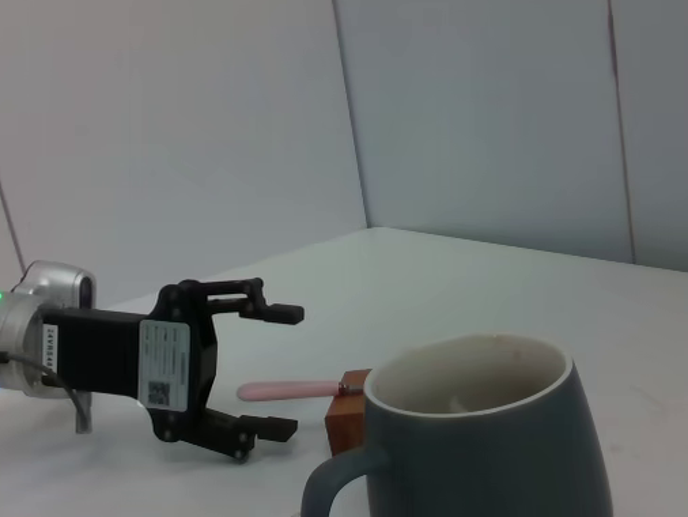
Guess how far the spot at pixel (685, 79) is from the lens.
63.8 cm.
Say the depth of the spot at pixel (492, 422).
27.4 cm.
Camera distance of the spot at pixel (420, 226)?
94.7 cm.
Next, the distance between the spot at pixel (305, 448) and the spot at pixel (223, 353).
20.7 cm.
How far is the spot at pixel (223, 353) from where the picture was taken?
66.2 cm.
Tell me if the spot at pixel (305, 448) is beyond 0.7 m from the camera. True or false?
False.
